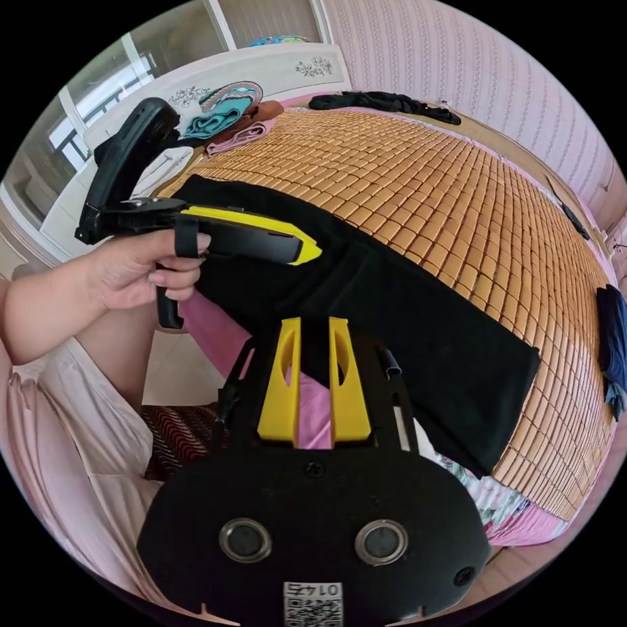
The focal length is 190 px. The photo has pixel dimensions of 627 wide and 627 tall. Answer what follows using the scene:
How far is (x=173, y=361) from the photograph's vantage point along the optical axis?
0.857m

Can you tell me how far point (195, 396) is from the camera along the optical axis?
75.9 centimetres

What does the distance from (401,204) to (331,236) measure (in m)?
0.147

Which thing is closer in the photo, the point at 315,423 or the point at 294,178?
the point at 315,423

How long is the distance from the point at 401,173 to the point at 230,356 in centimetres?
44.4

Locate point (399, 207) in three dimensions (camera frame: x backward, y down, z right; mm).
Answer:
(-257, -170, 136)

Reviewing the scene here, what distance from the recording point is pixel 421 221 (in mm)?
237

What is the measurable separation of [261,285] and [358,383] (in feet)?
0.575

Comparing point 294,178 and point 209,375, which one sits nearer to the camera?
point 294,178

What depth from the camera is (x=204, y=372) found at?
2.606 feet

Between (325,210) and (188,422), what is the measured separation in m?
0.609

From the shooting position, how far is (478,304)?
0.175 meters

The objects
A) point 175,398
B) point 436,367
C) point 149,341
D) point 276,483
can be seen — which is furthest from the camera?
point 175,398

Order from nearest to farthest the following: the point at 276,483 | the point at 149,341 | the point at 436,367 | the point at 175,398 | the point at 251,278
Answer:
the point at 276,483, the point at 436,367, the point at 251,278, the point at 149,341, the point at 175,398

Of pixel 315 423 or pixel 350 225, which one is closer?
pixel 315 423

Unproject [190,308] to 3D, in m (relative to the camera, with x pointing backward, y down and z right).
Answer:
(-0.259, -0.009, -0.190)

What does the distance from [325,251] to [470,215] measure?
0.276 metres

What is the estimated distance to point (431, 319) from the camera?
0.173m

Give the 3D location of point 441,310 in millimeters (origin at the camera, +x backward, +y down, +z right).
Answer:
(-174, -4, 135)

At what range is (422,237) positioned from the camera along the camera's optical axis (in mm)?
225

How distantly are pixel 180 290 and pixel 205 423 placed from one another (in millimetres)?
508

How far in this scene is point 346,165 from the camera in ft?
1.051

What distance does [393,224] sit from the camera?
241 mm
